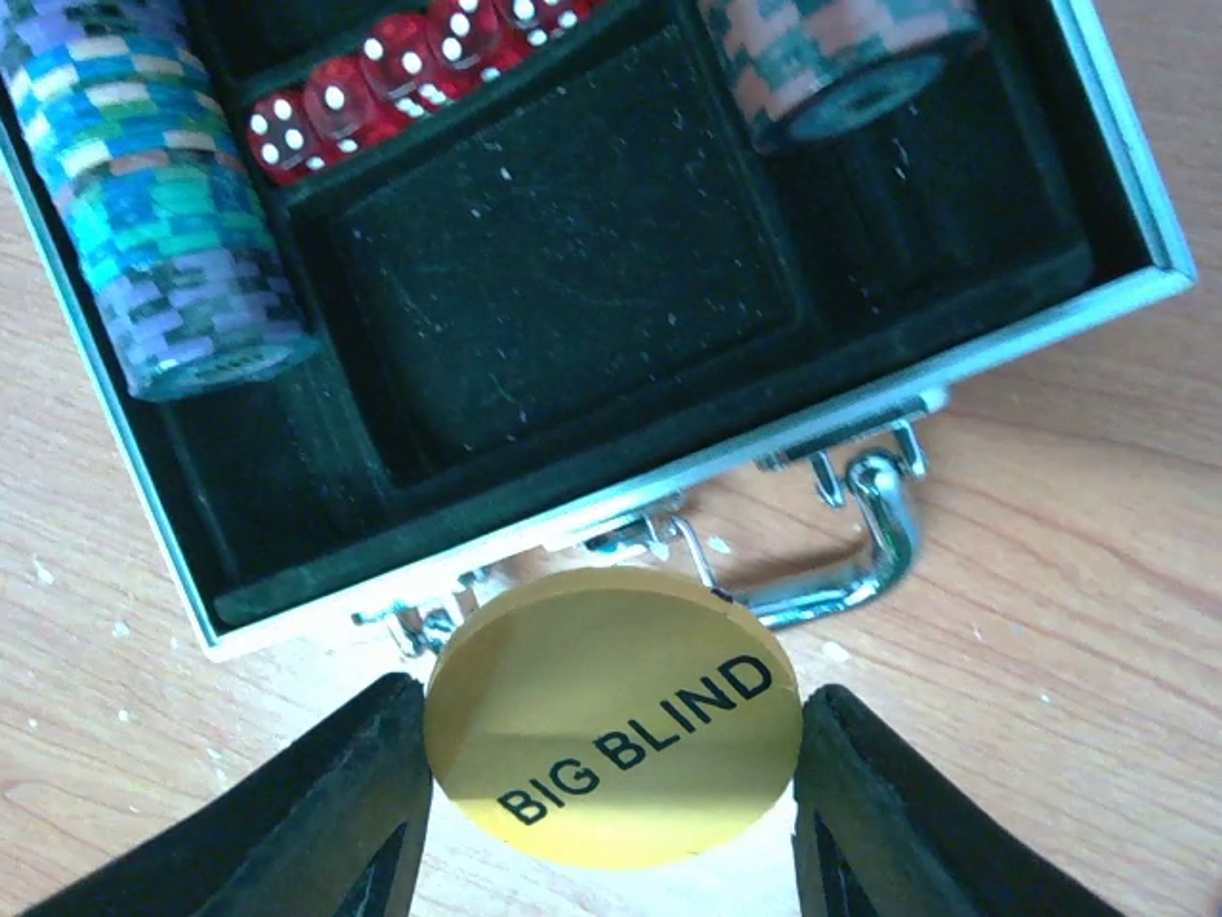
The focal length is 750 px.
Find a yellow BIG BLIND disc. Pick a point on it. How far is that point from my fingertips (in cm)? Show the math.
Where the fingertips would meet: at (621, 709), depth: about 9.6 cm
Yellow BIG BLIND disc: at (613, 711), depth: about 8.8 cm
Forward = object depth - fingertip depth = 8.8 - 9.6 = -0.8 cm
Right of the fingertips: about -0.1 cm
Down from the fingertips: about -0.2 cm
Distance = sqrt(forward^2 + right^2 + down^2) = sqrt((-0.8)^2 + (-0.1)^2 + (-0.2)^2) = 0.8 cm
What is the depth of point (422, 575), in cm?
15.1
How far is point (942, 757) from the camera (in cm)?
16.2
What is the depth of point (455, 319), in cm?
17.3
